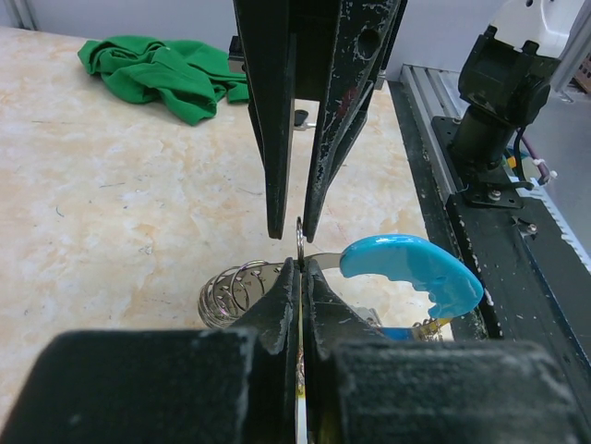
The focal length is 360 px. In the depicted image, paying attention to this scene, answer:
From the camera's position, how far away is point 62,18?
0.678 metres

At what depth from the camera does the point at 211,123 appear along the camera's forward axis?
0.477 m

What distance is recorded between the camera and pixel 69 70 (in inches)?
21.09

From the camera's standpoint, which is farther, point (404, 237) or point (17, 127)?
point (17, 127)

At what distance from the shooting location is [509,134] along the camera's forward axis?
0.426 m

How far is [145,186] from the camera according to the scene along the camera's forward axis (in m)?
0.376

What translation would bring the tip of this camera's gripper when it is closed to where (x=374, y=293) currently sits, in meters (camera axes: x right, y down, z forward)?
(0.064, 0.043, 0.165)

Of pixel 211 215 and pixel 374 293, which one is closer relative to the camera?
pixel 374 293

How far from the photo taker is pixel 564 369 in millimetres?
280

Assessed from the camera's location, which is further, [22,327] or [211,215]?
[211,215]

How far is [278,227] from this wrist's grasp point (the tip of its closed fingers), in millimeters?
20

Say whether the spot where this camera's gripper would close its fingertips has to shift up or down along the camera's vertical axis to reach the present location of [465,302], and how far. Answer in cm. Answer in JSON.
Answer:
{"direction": "down", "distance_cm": 2.3}

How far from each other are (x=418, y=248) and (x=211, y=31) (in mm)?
674

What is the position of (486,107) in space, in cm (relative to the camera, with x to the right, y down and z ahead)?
(20.9, -12.9, 40.3)

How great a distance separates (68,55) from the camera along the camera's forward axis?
571 millimetres

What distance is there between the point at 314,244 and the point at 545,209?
283 millimetres

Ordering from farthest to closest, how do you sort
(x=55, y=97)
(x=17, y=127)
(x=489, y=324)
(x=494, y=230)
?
(x=55, y=97)
(x=17, y=127)
(x=494, y=230)
(x=489, y=324)

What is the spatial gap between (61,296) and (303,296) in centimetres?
25.4

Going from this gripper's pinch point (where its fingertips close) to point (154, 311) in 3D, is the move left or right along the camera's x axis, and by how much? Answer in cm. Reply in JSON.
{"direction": "left", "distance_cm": 11.3}

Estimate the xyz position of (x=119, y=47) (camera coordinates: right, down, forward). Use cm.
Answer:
(-24.6, -23.8, 48.7)

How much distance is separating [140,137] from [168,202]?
0.126 meters

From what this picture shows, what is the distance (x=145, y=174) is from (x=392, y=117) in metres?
0.362

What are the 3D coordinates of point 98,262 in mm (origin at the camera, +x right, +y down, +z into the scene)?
(-171, 34, 303)

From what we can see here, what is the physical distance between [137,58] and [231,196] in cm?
26.7

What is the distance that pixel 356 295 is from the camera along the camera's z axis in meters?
0.310

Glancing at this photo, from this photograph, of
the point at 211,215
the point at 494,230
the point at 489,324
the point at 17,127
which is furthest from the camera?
the point at 17,127

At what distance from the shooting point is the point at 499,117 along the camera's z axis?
0.405 m
